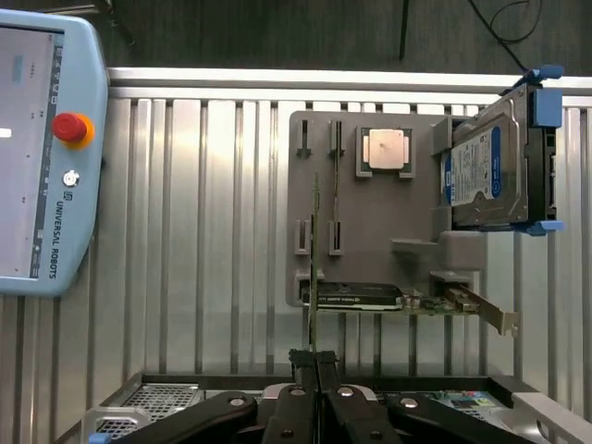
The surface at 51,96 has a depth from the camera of 38.0 centimetres.
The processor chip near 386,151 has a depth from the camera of 39.1 centimetres.
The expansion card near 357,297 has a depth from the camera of 32.7 centimetres.
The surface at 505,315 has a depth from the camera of 28.3 centimetres.
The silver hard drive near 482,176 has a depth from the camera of 31.3 centimetres.
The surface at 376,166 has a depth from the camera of 39.0 centimetres.
